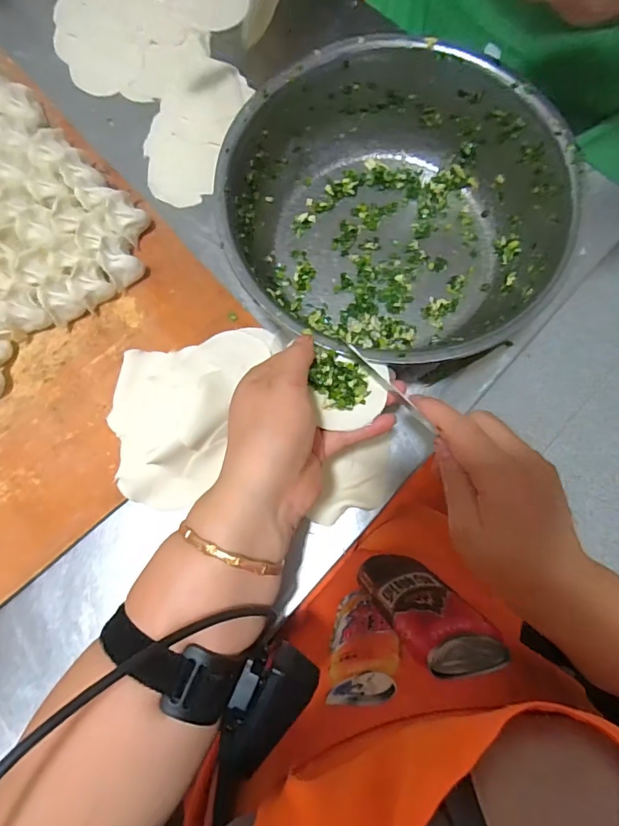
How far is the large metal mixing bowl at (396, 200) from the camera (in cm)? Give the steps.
Endpoints: (214, 200), (579, 200)
Actual size ~ 31.0 cm
Size in pixels = 579 - 214 = 365 px
Focal length ~ 480 px
Distance from the camera = focal length * actual size / size in pixels = 480 * 31.0 / 365 = 40.8 cm
